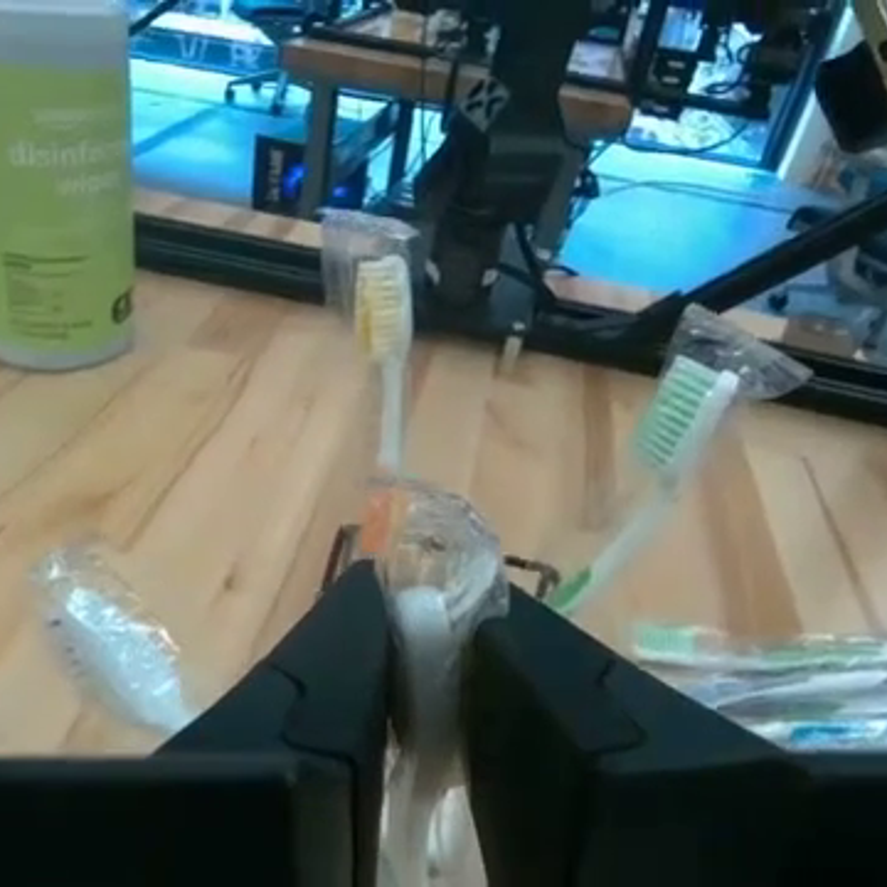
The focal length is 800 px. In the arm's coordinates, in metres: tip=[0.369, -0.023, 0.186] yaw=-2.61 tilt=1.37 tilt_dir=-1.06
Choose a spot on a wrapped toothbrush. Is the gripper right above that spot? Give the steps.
Wrapped toothbrush: pixel (380, 324)
Spot straight below the gripper: below the image
Gap right in the image ≈ 0.001 m
Gap up in the image ≈ 0.138 m
Image right, in the arm's axes = (cos(yaw), sin(yaw)) = (cos(-2.61), sin(-2.61)) = (-0.862, -0.507)
Image up, in the arm's axes = (-sin(yaw), cos(yaw)) = (0.507, -0.862)
Move = gap right · image right + gap up · image up = 0.001 · (-0.862, -0.507) + 0.138 · (0.507, -0.862) = (0.069, -0.119) m
Target = tip + move = (0.369, -0.023) + (0.069, -0.119) = (0.438, -0.142) m
Length of the move = √(0.069² + (-0.119)²) = 0.138 m
Lined up (within 0.02 m)? 0.138 ≥ 0.02, so no
